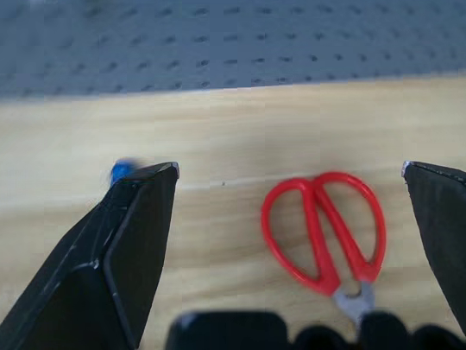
> the scissors @ 314,230 how wide
Answer in cm. Return JSON.
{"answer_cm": 8.9}
> So how far away from us is the scissors @ 314,230 in this picture, in cm? Return JSON.
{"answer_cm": 22.9}
